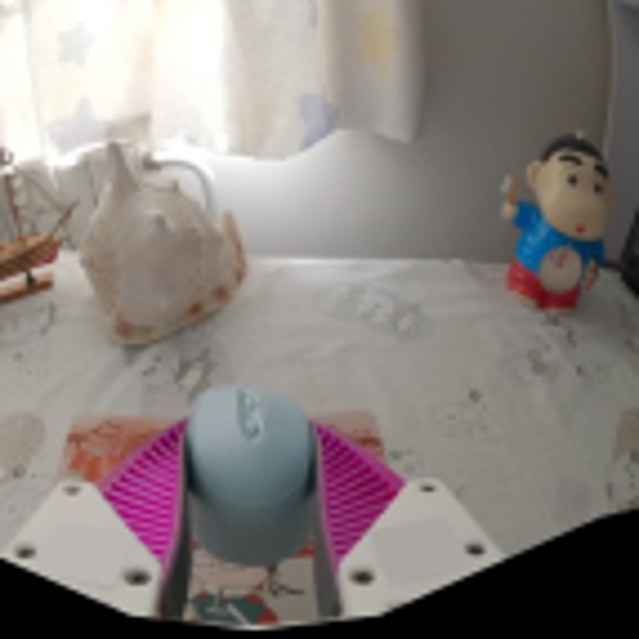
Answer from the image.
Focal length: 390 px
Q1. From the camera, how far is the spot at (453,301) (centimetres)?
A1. 46.1cm.

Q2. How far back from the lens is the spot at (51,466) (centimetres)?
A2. Close to 24.9cm.

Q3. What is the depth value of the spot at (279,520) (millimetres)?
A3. 122mm.

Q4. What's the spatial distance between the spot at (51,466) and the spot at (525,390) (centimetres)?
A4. Straight line: 44.1cm.

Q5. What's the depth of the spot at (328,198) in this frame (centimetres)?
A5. Somewhere near 70.1cm.

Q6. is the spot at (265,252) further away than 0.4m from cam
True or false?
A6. True.

